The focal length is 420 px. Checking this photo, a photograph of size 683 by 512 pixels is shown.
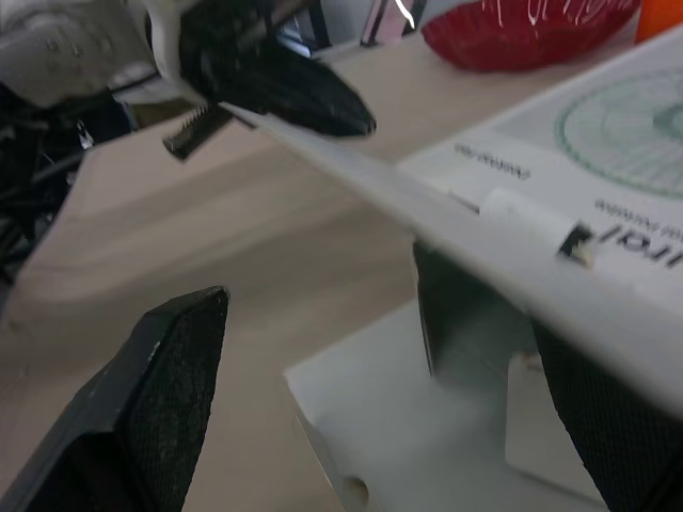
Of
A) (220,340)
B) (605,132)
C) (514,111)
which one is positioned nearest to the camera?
(220,340)

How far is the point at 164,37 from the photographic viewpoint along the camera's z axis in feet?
0.582

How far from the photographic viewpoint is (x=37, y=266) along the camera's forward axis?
41.0 centimetres

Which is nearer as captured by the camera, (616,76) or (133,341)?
(133,341)

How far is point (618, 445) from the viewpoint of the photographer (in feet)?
0.220

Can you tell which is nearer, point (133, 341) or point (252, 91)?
point (133, 341)

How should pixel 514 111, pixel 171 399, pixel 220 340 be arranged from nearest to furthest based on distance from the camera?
pixel 171 399 → pixel 220 340 → pixel 514 111

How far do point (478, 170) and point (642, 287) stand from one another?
0.075 meters

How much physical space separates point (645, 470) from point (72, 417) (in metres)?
0.082

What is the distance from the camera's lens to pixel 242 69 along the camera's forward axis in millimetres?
183

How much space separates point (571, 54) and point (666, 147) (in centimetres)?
36.5

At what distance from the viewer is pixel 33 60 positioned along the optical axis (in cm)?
20.0

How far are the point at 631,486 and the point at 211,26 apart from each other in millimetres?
198

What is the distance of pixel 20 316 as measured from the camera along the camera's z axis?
0.347 m

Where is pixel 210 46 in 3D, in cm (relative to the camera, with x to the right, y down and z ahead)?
(-5.8, -9.1, 17.8)

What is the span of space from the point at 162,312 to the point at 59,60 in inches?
7.66

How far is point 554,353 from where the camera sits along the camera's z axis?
0.087 metres

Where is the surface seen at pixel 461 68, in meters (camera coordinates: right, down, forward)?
(0.147, -0.244, 0.536)

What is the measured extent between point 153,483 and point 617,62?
0.248 m

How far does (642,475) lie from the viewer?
2.43 inches

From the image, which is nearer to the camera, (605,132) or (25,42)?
(605,132)

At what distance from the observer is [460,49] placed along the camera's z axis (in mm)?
477

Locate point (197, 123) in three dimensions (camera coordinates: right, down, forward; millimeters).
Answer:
(-67, -62, 191)
